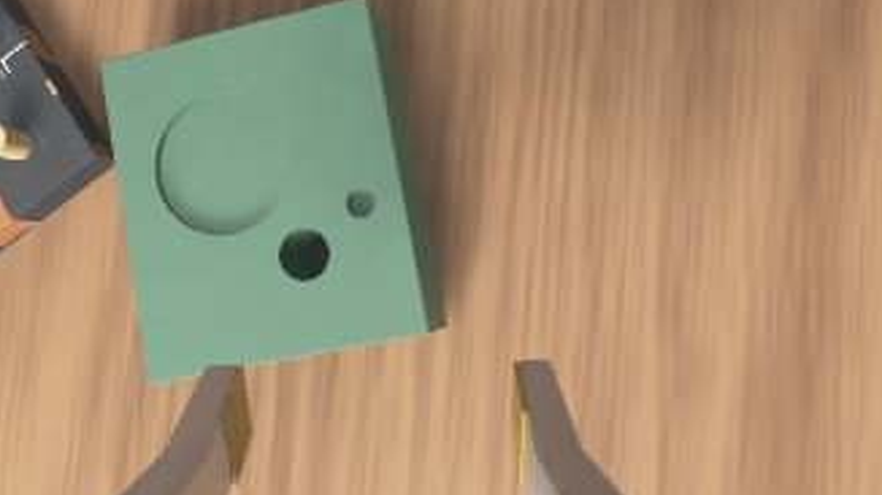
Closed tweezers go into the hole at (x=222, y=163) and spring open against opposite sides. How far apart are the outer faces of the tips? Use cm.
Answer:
4.3
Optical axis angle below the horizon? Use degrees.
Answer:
81
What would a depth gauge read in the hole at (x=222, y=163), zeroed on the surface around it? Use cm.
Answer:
0.3
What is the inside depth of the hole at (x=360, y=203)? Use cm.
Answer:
0.4
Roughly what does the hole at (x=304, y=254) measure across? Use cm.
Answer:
1.5
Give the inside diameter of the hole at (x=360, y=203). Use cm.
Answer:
0.8
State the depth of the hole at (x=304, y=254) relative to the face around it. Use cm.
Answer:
2.3
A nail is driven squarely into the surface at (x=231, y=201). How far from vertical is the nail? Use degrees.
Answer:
0
